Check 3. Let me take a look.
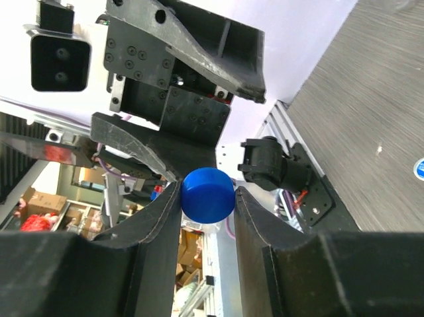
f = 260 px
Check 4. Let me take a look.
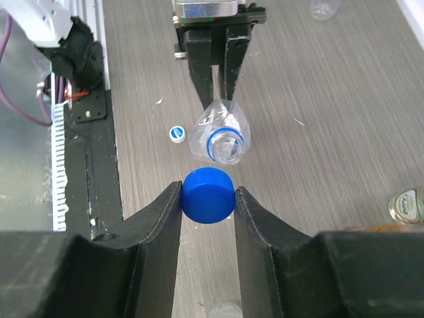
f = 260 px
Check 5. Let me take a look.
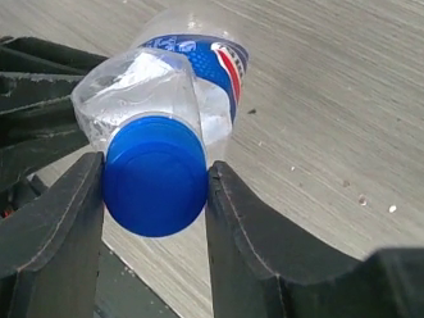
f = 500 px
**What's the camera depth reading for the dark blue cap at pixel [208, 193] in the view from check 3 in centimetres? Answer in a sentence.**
The photo places the dark blue cap at pixel [208, 193] in the view from check 3 at a depth of 13.2 centimetres.

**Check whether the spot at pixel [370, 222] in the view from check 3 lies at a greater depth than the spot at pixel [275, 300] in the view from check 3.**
yep

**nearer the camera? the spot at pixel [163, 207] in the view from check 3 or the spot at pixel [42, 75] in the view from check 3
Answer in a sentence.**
Looking at the spot at pixel [163, 207] in the view from check 3 and the spot at pixel [42, 75] in the view from check 3, the camera sits closer to the spot at pixel [163, 207] in the view from check 3.

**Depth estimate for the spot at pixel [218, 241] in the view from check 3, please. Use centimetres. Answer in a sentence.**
The estimated depth of the spot at pixel [218, 241] in the view from check 3 from the camera is 85.8 centimetres.

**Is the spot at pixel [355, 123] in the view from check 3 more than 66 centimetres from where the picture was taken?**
nope

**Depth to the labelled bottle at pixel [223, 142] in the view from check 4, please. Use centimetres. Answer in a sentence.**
In camera coordinates, the labelled bottle at pixel [223, 142] in the view from check 4 has a depth of 21.9 centimetres.

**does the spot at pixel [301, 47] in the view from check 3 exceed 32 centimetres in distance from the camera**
yep

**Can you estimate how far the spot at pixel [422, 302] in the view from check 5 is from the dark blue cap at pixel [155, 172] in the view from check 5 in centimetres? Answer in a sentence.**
As the crow flies, the dark blue cap at pixel [155, 172] in the view from check 5 to the spot at pixel [422, 302] in the view from check 5 is 9.9 centimetres.

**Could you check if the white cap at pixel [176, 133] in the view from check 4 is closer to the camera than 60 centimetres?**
yep

